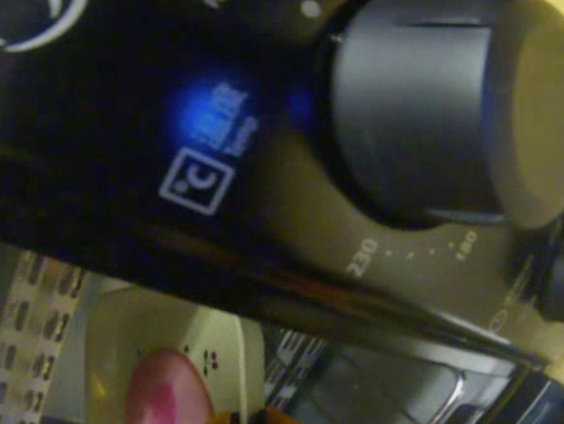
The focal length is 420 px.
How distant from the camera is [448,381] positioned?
134 millimetres

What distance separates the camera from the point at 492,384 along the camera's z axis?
0.12 m

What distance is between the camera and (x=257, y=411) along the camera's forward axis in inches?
4.89

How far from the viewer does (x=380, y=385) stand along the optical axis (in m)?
0.16
